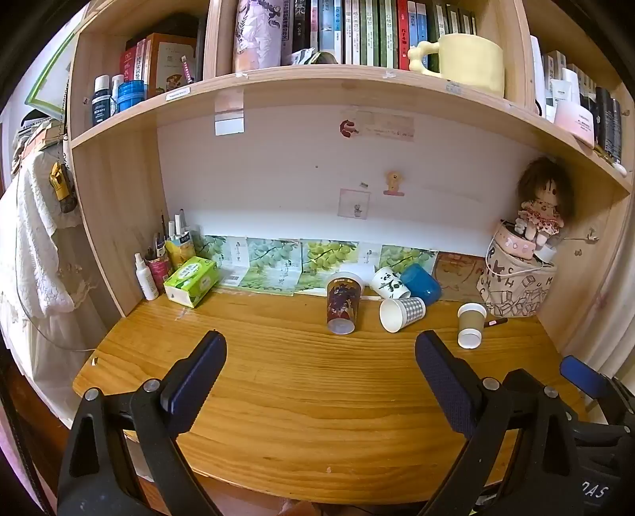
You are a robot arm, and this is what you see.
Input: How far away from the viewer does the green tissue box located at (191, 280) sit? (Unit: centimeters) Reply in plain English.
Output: Maybe 52.7 centimeters.
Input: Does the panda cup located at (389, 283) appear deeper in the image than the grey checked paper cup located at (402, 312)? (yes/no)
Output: Yes.
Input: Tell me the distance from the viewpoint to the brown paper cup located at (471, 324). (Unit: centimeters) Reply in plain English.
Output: The camera is 42.5 centimeters from the brown paper cup located at (471, 324).
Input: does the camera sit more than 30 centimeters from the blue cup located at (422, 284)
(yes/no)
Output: Yes.
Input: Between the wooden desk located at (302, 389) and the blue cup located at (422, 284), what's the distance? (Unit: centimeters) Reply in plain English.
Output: Roughly 37.0 centimeters in a straight line.
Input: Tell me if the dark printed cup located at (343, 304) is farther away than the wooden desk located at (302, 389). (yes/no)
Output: Yes.
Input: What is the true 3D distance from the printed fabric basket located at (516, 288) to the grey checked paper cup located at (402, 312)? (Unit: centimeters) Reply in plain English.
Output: They're about 32.9 centimeters apart.
